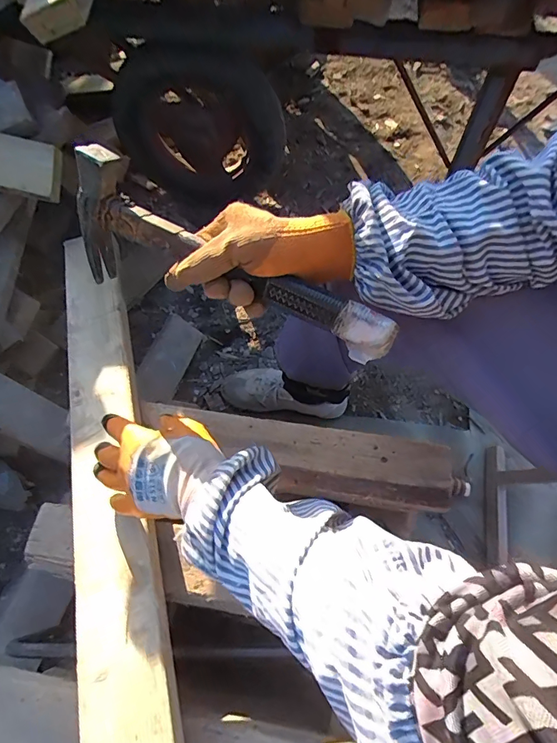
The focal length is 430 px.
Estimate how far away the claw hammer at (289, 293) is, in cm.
41.3
